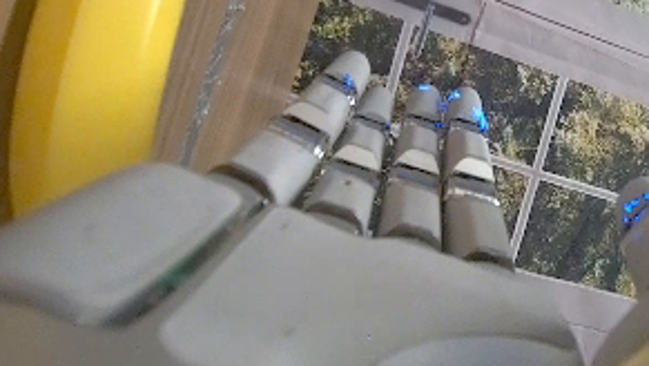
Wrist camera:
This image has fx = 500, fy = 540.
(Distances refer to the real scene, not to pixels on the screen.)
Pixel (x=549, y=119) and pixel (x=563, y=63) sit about 0.064 m from each other.
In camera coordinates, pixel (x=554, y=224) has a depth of 0.573 m.
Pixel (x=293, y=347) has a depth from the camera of 0.065 m.
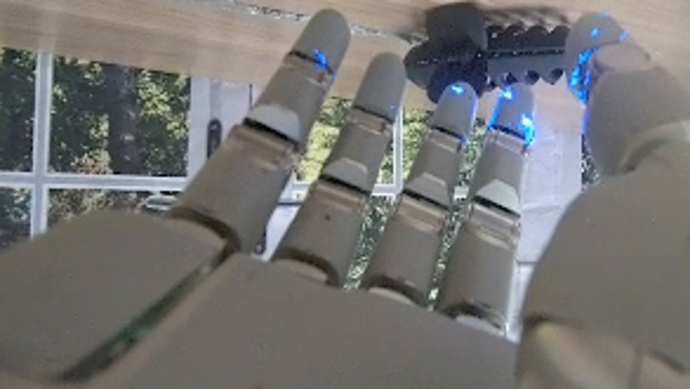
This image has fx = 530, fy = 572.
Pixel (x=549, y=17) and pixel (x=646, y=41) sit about 0.065 m from each other.
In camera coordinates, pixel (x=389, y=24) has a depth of 0.300 m.
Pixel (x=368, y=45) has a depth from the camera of 0.347 m.
